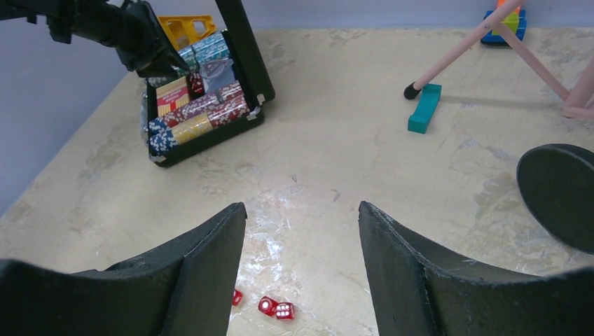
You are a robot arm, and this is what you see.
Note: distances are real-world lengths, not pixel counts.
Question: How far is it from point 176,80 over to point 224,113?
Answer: 18.8 centimeters

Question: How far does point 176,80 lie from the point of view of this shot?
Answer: 61.5 centimeters

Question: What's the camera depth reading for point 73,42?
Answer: 68.6 centimeters

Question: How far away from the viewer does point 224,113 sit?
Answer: 50.8 centimeters

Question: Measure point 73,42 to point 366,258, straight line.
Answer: 84.9 centimeters

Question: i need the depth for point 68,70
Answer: 68.6 centimeters

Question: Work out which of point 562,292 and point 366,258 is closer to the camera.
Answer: Point 562,292

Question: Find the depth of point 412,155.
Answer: 42.0 centimeters

